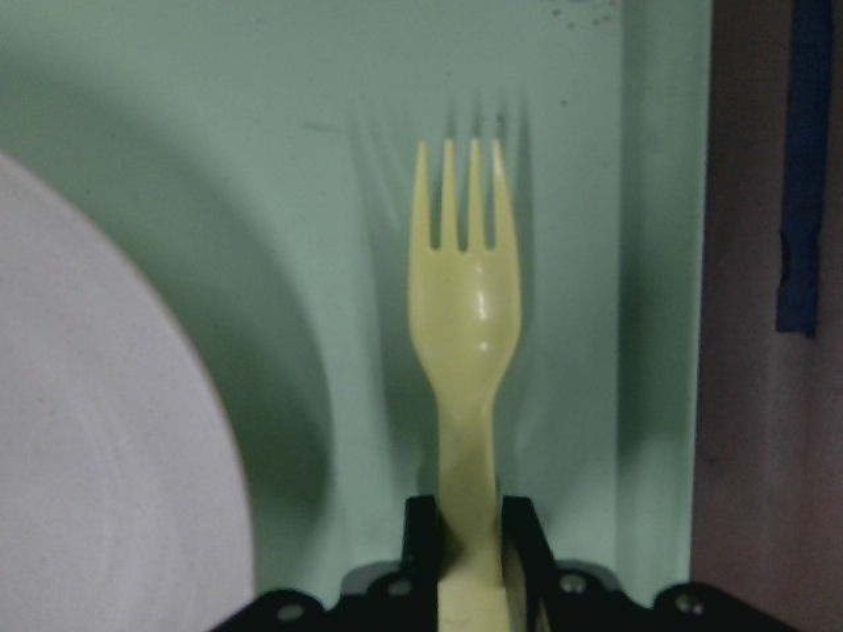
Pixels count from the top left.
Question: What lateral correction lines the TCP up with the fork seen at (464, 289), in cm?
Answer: Left 0.3 cm.

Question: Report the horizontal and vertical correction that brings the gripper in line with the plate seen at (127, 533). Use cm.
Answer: Left 8.8 cm and up 0.3 cm.

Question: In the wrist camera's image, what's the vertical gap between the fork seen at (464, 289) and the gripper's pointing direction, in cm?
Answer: Up 6.6 cm.

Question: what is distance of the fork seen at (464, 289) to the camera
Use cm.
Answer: Around 13.6 cm.

